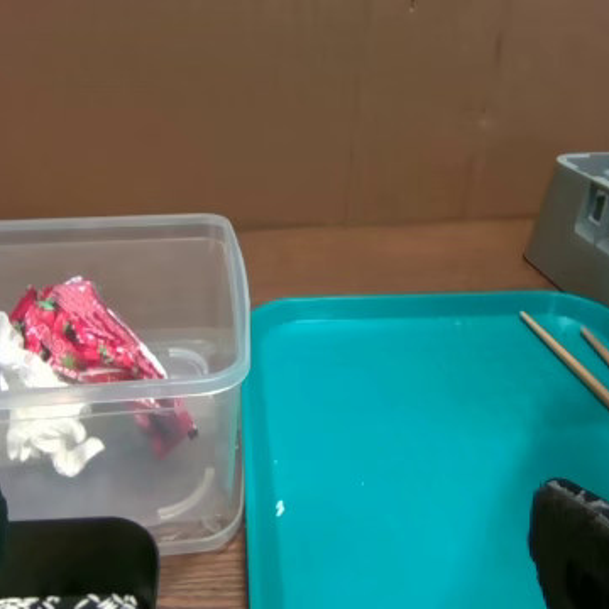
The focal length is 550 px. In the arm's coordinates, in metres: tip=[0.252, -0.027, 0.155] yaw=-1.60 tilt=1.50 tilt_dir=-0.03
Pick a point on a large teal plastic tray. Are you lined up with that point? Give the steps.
Large teal plastic tray: pixel (416, 411)
Spot straight below the gripper: below the picture
Offset right in the picture ≈ 0.096 m
Offset up in the picture ≈ 0.208 m
Picture right, in the arm's axes = (cos(yaw), sin(yaw)) = (cos(-1.60), sin(-1.60)) = (-0.029, -1.000)
Picture up, in the arm's axes = (-sin(yaw), cos(yaw)) = (1.000, -0.029)
Move = offset right × picture right + offset up × picture up = 0.096 × (-0.029, -1.000) + 0.208 × (1.000, -0.029) = (0.205, -0.102) m
Target = tip + move = (0.252, -0.027) + (0.205, -0.102) = (0.457, -0.129) m
Length of the move = √(0.205² + (-0.102)²) = 0.229 m
Lined up (within 0.02 m)? 0.229 ≥ 0.02, so no
